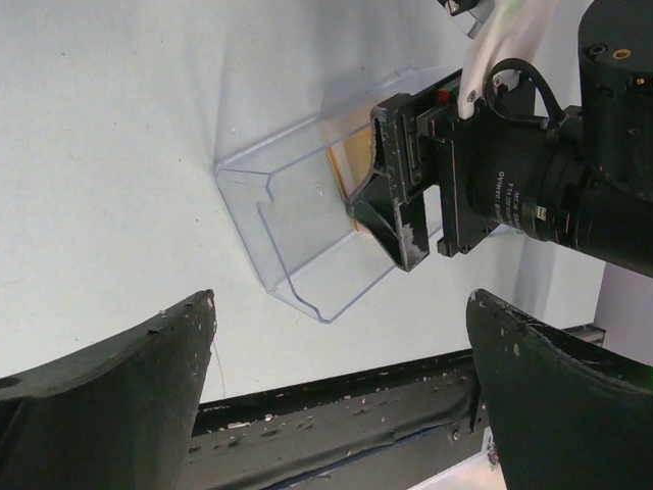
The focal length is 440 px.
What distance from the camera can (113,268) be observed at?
0.235 m

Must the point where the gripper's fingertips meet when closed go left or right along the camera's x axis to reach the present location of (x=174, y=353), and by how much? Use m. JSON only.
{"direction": "left", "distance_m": 0.043}

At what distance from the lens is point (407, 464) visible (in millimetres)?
433

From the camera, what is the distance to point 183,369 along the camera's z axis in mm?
121

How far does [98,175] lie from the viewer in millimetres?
222

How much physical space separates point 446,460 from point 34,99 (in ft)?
1.610

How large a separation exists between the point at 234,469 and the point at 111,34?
0.275 m

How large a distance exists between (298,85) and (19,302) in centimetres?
19.5

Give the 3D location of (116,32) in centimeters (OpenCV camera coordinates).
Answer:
(-10.1, -10.3, 21.5)

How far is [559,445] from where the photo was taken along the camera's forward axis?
8.4 cm

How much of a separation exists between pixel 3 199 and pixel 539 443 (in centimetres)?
22.8

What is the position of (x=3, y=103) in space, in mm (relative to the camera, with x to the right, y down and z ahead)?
(-140, -61, 194)

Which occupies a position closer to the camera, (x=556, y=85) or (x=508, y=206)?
(x=508, y=206)

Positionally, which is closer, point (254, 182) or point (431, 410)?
point (254, 182)

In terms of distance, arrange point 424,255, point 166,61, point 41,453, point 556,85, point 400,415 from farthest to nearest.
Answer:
point 556,85
point 400,415
point 424,255
point 166,61
point 41,453

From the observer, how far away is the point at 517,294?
1.720ft

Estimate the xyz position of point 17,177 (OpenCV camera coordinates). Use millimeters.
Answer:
(-139, -31, 202)

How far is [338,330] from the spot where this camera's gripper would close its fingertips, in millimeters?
202

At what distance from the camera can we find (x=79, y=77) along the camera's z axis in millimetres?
209

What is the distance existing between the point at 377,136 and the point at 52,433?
181mm

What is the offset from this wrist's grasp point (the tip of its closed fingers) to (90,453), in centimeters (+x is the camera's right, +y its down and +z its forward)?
(-4.6, 1.7, -7.1)

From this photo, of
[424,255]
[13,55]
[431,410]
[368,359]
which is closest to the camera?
[13,55]

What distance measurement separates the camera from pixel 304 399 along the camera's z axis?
0.337 meters

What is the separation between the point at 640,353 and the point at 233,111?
78.0cm

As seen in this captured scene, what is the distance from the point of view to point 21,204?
0.205m

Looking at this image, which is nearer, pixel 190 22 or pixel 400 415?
pixel 190 22

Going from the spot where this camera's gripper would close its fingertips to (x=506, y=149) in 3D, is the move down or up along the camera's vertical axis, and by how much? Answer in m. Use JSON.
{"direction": "up", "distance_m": 0.065}
